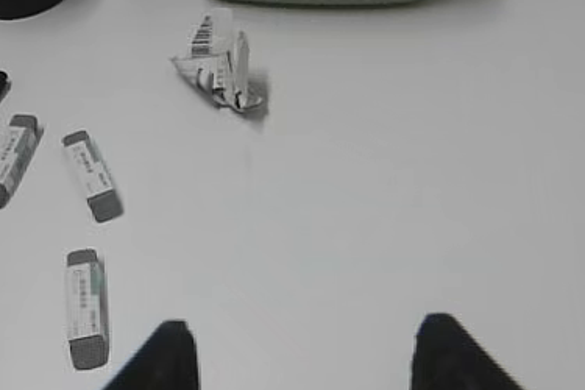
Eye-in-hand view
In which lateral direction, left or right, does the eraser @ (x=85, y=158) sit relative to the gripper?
left
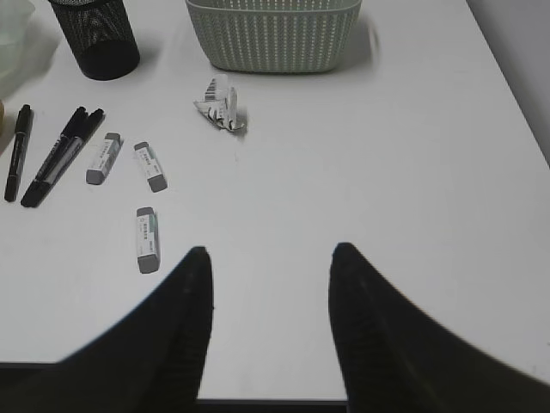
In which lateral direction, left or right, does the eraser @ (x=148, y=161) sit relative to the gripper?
left
